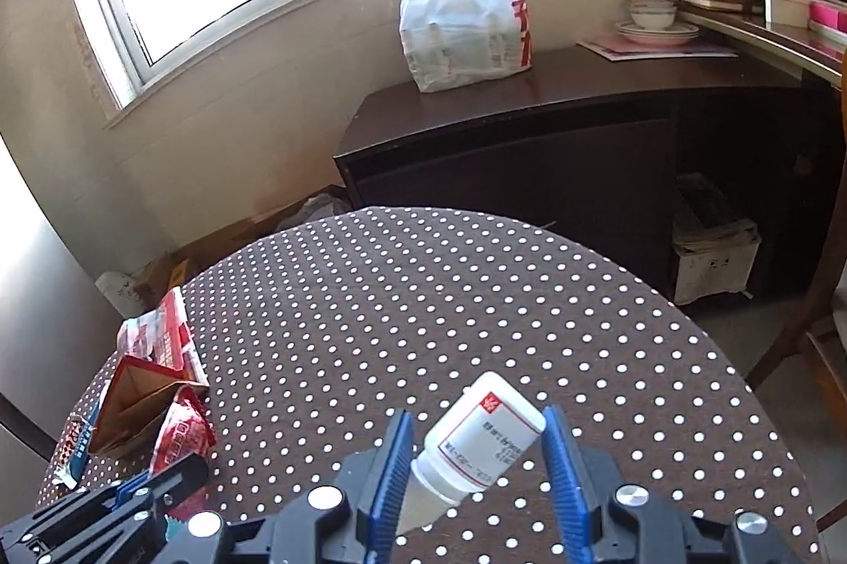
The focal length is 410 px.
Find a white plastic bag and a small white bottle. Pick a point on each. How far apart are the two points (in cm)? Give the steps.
White plastic bag: at (465, 30), depth ≈ 62.5 cm
Small white bottle: at (491, 424), depth ≈ 10.7 cm
Difference in the image plane ≈ 55.8 cm
Depth difference = 62.5 − 10.7 = 51.8 cm
Distance = √(difference in the image plane² + depth difference²) = √(55.8² + 51.8²) = 76.1 cm
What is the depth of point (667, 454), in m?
0.14
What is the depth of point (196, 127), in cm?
86.5
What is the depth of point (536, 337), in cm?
19.5
